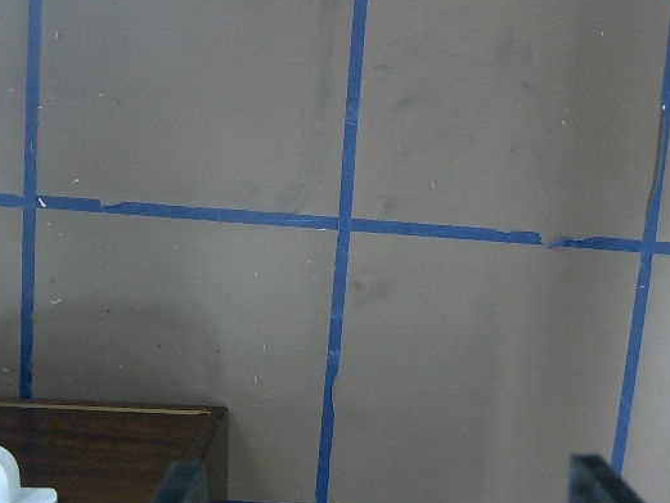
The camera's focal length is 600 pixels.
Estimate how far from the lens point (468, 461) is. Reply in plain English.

Point (468, 461) is at a depth of 48.3 cm.

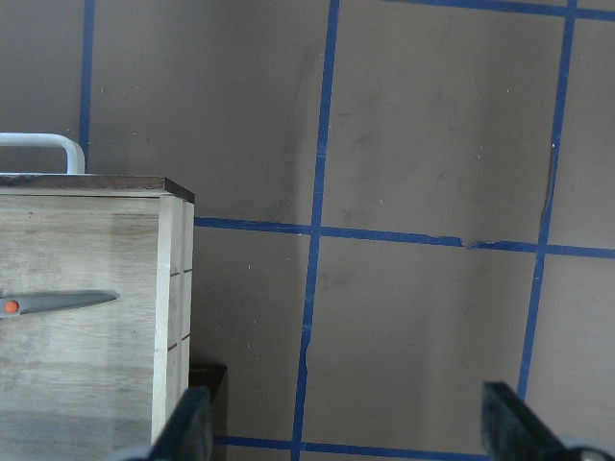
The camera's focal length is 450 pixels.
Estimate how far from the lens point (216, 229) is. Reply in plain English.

Point (216, 229) is at a depth of 46.3 cm.

